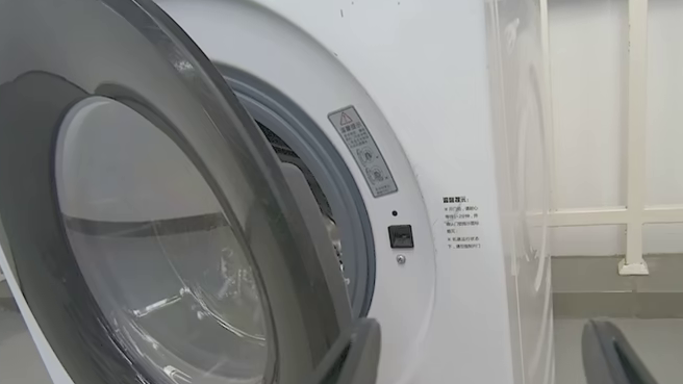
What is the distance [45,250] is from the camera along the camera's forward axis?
621 millimetres

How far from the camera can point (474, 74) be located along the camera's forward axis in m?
0.400

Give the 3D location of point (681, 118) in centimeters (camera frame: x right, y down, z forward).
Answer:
(87.2, -21.0, 123.0)

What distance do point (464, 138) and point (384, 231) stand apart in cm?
12.0

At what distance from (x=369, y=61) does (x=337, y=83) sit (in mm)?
44

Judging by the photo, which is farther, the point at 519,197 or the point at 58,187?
the point at 58,187

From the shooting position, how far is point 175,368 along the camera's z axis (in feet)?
2.015

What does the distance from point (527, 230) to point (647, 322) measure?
0.821 meters

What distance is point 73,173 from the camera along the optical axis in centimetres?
59.2

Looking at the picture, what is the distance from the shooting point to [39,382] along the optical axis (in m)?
1.484

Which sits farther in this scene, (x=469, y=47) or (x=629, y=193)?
(x=629, y=193)

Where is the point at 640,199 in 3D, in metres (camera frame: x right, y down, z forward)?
(0.753, 0.003, 1.200)

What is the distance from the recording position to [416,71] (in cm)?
41.9

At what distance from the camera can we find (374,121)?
46.1 centimetres

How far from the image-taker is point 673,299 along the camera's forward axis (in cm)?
107.8

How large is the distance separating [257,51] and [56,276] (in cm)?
34.9

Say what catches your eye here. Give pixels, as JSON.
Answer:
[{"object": "grey gasket", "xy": [342, 222]}]

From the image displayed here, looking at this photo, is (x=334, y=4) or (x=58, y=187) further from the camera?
(x=58, y=187)
